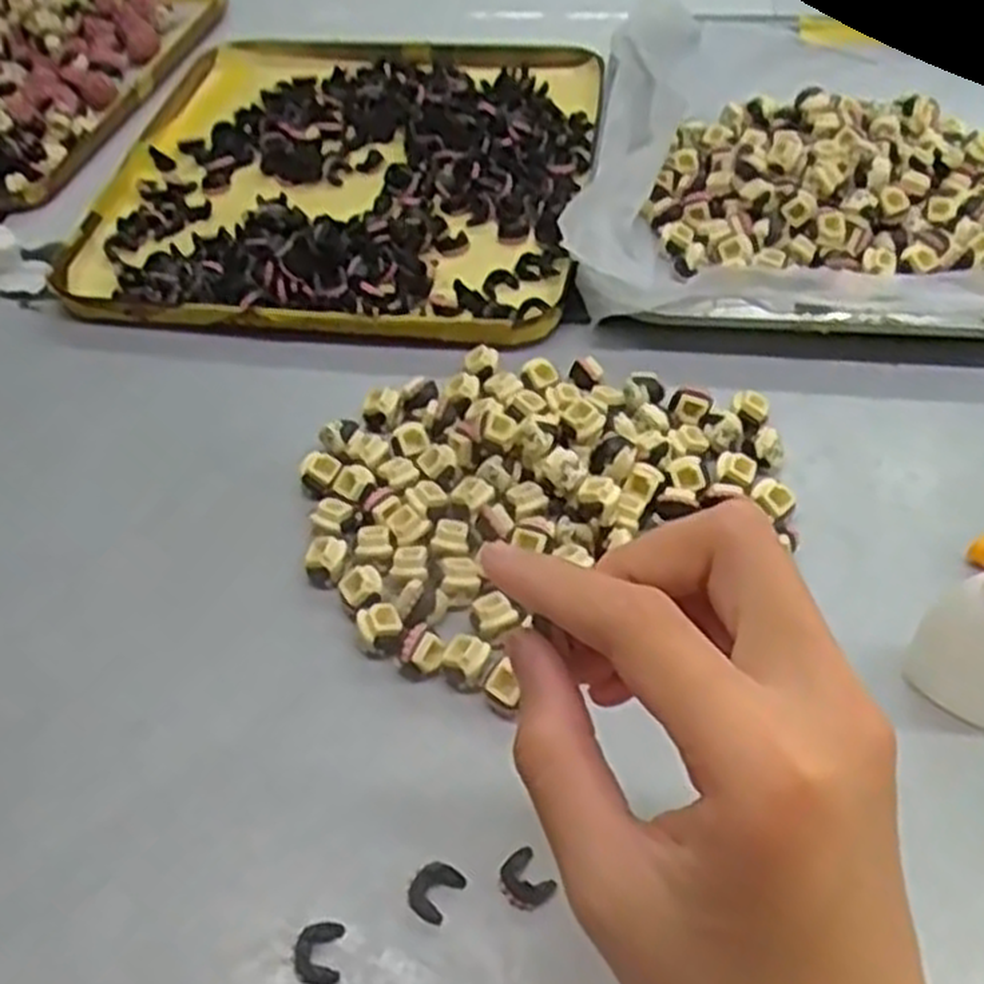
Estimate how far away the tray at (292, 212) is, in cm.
51.1
